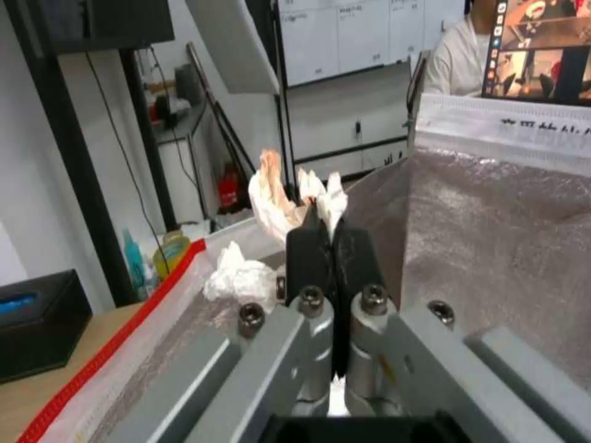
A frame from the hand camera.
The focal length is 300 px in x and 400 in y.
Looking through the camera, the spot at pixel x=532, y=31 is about 0.960 m away.
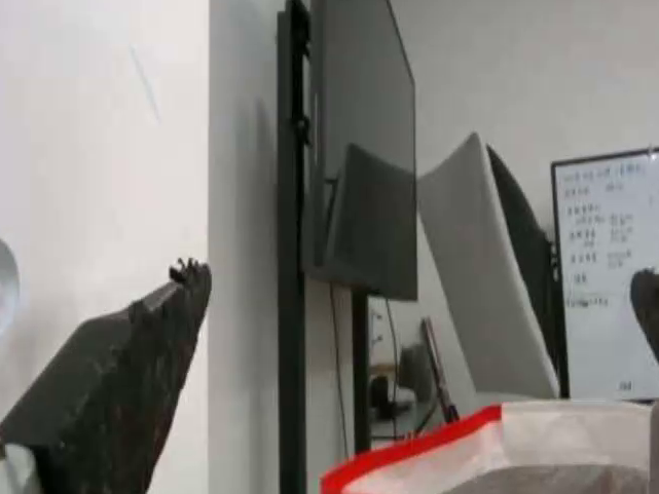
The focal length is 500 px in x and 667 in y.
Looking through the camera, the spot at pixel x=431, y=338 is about 2.865 m away.
